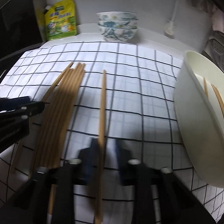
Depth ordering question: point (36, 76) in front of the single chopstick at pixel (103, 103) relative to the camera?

no

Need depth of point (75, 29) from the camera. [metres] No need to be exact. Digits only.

0.29

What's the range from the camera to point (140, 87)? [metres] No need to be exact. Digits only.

0.18

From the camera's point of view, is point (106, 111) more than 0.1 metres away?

yes

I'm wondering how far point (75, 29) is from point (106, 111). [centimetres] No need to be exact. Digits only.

36

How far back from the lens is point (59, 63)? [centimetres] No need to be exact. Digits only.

20

